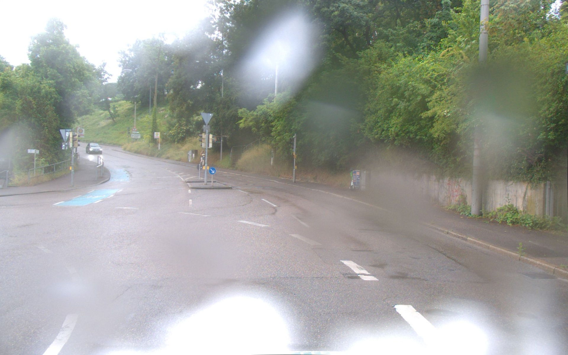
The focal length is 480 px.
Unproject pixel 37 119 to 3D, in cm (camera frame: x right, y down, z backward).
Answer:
(-1715, -358, -3264)

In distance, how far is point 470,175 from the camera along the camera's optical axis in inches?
639

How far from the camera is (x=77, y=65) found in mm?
36667

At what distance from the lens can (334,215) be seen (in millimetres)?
15801

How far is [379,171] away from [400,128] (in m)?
6.57

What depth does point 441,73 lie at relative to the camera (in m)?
17.3

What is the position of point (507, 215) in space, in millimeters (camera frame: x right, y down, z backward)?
(6268, 1116, -13656)

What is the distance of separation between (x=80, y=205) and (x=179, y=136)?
49447 mm

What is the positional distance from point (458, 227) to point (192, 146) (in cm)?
5339

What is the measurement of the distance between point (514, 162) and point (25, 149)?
30365 millimetres

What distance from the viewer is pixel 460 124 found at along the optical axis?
52.3ft

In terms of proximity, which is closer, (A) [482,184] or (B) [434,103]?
(A) [482,184]

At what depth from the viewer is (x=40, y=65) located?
1444 inches

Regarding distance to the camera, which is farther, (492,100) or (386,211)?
(386,211)

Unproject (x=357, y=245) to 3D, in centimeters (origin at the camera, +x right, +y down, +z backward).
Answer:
(145, 143, -1005)

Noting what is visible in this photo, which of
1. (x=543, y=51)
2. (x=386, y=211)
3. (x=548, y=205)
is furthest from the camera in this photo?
(x=386, y=211)

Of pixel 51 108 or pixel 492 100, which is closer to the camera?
pixel 492 100

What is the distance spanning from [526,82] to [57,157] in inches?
1372

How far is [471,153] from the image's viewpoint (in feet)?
53.0

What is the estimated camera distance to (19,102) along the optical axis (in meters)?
34.4

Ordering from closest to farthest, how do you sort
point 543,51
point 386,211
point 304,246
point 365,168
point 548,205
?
1. point 304,246
2. point 543,51
3. point 548,205
4. point 386,211
5. point 365,168

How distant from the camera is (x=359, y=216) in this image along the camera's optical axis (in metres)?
15.7

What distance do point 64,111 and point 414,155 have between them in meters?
29.2
